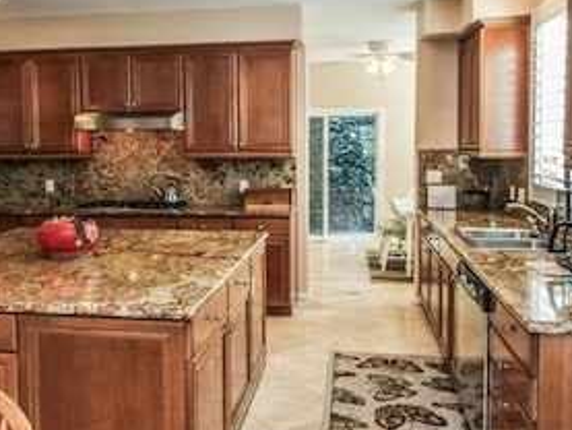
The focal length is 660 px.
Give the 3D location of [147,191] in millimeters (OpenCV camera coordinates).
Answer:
(-1302, -224, 6110)

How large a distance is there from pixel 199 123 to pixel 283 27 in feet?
3.51

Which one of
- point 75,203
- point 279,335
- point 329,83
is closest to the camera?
point 279,335

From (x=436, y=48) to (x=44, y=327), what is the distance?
4365mm

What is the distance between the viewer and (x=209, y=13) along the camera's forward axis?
5.61m

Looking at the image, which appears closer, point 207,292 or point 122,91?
point 207,292

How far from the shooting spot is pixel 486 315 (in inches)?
116

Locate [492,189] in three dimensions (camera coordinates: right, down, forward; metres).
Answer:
(1.68, -0.22, 5.65)

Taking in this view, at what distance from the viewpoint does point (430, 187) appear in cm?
577

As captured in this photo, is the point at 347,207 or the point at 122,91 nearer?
the point at 122,91

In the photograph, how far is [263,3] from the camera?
5455mm

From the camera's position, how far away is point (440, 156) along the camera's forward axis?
228 inches

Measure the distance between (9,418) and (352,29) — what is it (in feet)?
20.1

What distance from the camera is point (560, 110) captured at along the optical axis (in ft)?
13.8

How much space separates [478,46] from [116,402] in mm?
3736

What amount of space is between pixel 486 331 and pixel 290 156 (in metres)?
3.04

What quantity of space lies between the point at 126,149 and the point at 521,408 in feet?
14.7

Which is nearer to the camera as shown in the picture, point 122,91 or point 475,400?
point 475,400

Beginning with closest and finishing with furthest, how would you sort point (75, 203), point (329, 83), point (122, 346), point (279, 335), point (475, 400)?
1. point (122, 346)
2. point (475, 400)
3. point (279, 335)
4. point (75, 203)
5. point (329, 83)

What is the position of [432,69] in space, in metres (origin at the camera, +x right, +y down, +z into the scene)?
(1.21, -1.23, 5.68)

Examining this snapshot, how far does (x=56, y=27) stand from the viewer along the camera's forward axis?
18.7 ft

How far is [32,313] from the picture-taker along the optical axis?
7.43 ft

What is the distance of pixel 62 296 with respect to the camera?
2.30 metres
